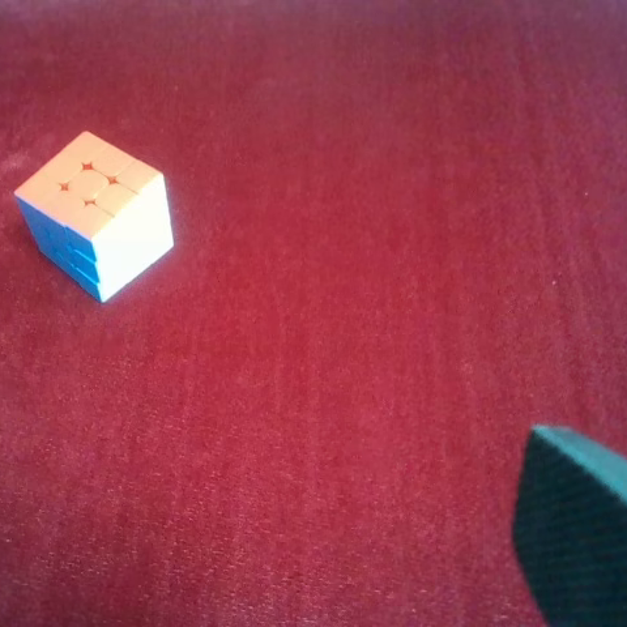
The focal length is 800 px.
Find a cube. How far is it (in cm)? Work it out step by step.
Pixel: (93, 208)
Edge pixels: (52, 157), (148, 266)
Size in pixels = sqrt((148 - 52)^2 + (266 - 157)^2) = 145 px
Physical size ≈ 7.6 cm
Depth = focal length * physical size / size in pixels = 800 * 7.6 / 145 = 41.9 cm
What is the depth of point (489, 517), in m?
0.366
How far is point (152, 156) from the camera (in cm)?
49.9
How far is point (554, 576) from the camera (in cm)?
10.7
